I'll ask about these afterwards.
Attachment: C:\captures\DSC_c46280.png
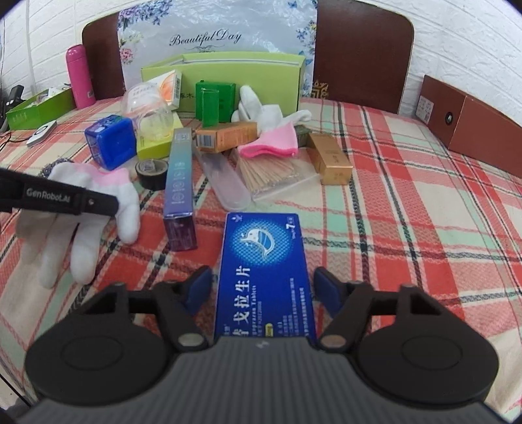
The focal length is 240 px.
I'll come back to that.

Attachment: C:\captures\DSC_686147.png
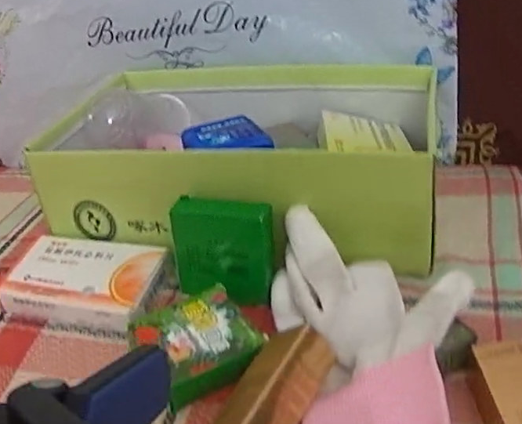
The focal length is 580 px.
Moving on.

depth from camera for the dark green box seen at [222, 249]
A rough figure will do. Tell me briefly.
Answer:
The depth is 35 cm.
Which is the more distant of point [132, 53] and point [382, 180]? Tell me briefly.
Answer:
I think point [132, 53].
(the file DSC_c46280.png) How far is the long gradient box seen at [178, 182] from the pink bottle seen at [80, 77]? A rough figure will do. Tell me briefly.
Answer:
61 cm or so.
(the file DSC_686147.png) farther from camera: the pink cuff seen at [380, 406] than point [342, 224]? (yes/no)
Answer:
No
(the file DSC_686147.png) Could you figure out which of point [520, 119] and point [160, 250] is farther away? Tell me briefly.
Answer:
Point [520, 119] is further.
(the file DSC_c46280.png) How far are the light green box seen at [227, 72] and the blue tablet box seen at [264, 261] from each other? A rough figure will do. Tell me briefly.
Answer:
31 cm or so.
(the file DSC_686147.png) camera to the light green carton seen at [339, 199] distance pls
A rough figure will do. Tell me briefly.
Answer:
That's 34 cm.
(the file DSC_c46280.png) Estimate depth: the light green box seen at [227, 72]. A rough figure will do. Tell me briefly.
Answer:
Estimated at 32 cm.
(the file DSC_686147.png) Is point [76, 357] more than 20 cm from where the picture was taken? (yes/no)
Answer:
Yes
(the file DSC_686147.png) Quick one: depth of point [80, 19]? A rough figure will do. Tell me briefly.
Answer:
Depth: 50 cm.
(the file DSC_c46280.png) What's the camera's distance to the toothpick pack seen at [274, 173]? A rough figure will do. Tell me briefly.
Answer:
Looks like 24 cm.
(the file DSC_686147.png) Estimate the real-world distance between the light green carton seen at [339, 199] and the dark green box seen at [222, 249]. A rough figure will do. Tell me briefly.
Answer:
That's roughly 8 cm.
